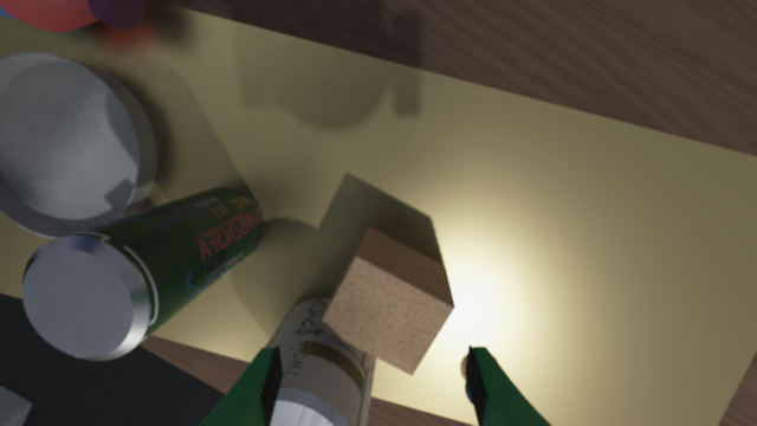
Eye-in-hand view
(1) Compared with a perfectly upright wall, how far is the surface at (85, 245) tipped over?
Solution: 47°
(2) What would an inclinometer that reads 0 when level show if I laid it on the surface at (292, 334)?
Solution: 90°
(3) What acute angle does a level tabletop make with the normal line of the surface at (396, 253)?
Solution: 0°
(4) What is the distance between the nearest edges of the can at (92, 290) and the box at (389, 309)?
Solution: 2.4 inches
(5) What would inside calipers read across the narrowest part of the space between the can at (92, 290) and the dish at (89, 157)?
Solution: 1.2 inches
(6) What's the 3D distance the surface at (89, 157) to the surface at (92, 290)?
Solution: 6.6 inches
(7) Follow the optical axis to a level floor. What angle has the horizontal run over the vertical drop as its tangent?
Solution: 13°
